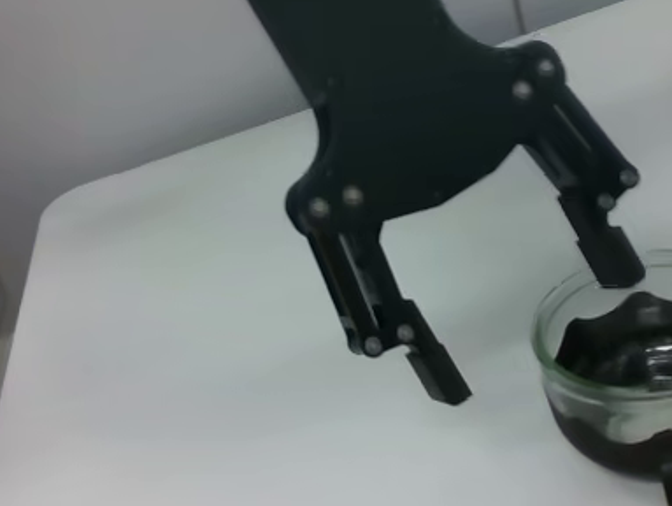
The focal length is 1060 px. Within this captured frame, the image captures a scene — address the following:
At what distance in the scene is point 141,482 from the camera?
430 millimetres

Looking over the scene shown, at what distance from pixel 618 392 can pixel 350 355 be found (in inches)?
6.13

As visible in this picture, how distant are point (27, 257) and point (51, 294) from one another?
177mm

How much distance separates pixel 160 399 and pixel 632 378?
0.21 metres

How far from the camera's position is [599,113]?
0.56 meters

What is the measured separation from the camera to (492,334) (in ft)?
1.44

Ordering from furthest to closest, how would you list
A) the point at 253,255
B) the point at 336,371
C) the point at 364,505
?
1. the point at 253,255
2. the point at 336,371
3. the point at 364,505

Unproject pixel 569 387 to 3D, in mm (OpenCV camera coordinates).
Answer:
(74, 43, 334)

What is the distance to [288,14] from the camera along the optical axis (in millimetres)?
292

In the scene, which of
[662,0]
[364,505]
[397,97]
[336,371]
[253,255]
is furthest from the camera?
[662,0]

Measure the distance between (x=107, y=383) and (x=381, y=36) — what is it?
10.43 inches

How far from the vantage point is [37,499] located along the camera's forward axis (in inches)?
17.36

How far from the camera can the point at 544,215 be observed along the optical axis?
499 mm

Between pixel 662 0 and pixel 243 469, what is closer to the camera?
pixel 243 469

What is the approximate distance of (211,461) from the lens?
1.402 ft

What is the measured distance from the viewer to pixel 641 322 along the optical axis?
14.75 inches

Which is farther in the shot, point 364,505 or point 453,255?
point 453,255

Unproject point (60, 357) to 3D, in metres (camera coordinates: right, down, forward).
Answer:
(-0.135, 0.051, 0.527)

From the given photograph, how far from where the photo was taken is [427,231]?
1.705 ft

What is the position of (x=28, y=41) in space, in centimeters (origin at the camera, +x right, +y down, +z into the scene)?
(-18.9, -13.0, 66.9)

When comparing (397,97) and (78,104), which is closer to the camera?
(397,97)

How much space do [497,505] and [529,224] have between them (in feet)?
0.56

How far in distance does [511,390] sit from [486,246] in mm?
103
